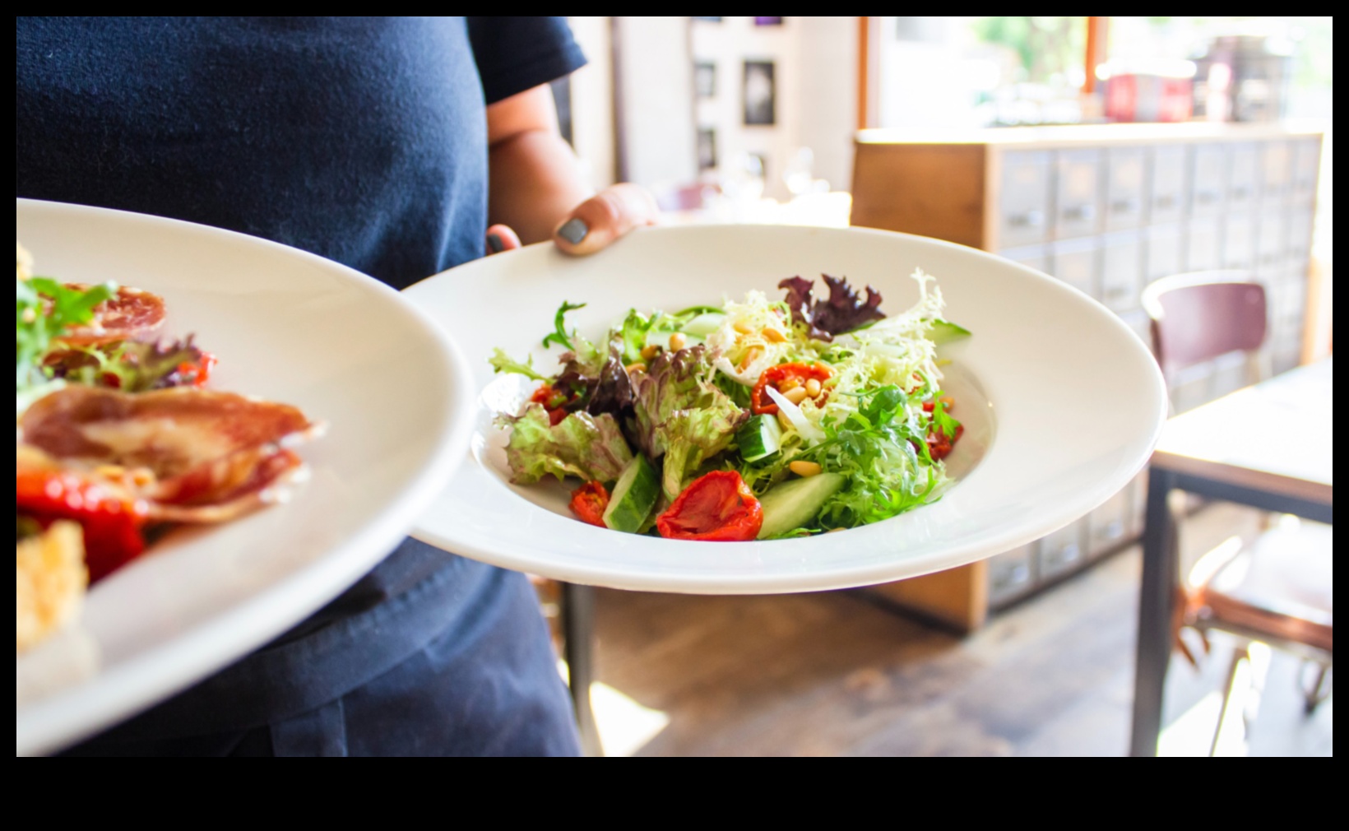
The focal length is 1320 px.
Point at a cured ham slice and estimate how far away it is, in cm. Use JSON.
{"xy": [173, 445], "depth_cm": 36.7}
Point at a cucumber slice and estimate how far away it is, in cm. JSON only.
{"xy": [796, 502], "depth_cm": 56.4}
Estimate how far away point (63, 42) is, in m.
0.572
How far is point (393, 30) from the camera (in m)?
0.657
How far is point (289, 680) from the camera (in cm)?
62.3
